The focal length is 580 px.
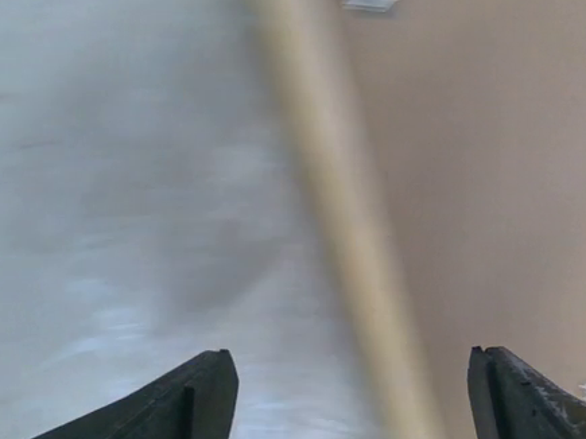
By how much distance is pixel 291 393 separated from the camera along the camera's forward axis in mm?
229

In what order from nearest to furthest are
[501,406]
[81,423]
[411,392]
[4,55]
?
[81,423]
[501,406]
[4,55]
[411,392]

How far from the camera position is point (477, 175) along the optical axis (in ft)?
0.735

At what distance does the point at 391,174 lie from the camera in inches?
8.68

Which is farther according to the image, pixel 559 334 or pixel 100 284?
pixel 559 334

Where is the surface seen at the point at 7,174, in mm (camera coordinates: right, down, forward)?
(-92, -14, 208)

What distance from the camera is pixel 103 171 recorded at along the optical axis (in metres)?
0.210

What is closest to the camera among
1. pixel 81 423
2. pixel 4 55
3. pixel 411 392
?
pixel 81 423

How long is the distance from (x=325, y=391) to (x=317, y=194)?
0.260ft

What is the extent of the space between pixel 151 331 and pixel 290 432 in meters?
0.068

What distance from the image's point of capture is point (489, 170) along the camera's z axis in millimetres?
224

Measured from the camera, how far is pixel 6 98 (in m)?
0.204

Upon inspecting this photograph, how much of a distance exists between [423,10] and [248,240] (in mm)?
106

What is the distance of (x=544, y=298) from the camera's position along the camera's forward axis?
0.235 metres

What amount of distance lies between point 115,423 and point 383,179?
0.484ft

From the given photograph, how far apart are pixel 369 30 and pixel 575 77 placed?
0.283 feet

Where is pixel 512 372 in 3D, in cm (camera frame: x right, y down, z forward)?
(4.6, 3.2, 11.5)

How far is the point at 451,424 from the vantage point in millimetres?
239

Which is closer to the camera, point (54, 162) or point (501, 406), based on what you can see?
point (501, 406)

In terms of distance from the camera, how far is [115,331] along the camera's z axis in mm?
218

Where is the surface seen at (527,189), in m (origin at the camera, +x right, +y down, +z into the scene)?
(0.096, -0.013, 0.227)

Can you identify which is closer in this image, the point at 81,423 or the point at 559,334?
the point at 81,423
